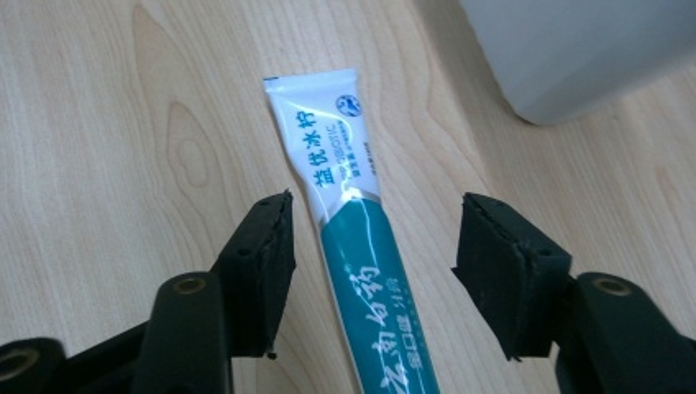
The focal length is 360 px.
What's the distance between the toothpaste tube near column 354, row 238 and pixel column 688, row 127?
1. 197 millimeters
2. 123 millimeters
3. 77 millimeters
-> 1.
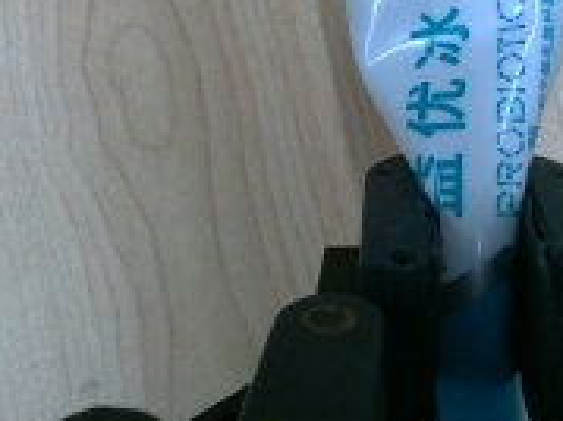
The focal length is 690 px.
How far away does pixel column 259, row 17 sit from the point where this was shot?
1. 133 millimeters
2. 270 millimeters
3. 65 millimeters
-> 1.
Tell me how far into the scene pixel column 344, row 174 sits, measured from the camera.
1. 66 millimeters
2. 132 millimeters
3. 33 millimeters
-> 2.
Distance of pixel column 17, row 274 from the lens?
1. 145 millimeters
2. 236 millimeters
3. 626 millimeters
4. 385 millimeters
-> 1.
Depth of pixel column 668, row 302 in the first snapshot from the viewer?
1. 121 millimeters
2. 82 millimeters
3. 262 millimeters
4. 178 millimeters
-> 4.
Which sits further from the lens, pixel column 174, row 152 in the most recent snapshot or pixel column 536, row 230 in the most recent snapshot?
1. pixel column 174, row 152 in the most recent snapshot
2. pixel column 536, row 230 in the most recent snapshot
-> 1.
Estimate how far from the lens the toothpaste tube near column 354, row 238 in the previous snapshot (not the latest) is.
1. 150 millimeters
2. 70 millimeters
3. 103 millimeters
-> 1.
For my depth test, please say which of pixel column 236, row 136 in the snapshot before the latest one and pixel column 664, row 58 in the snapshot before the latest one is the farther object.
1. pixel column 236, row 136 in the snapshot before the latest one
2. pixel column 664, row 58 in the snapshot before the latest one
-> 1.
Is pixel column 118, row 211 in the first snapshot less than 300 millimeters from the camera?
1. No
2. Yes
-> 2.
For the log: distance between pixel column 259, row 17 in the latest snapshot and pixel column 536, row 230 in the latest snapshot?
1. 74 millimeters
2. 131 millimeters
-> 1.
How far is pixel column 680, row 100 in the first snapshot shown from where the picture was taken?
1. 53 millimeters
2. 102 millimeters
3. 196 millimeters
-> 3.
